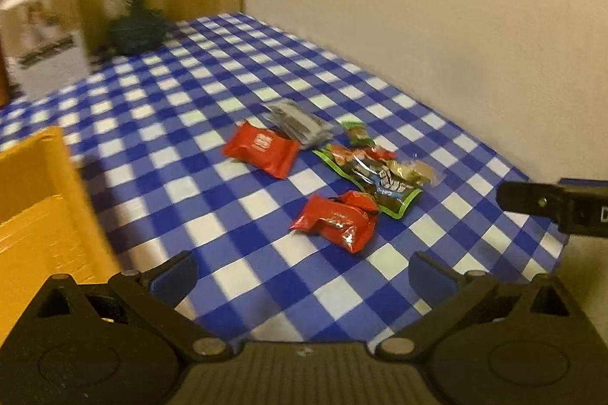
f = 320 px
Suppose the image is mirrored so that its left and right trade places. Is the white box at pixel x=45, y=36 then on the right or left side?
Right

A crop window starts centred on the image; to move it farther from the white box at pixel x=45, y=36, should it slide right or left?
Right

